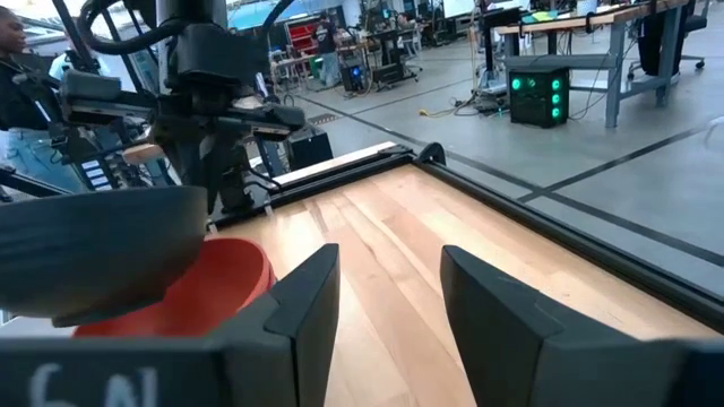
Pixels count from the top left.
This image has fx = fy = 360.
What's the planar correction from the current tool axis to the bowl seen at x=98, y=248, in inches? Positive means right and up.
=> [-6.2, -1.5]
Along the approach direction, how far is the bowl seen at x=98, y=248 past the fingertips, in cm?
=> 8.1
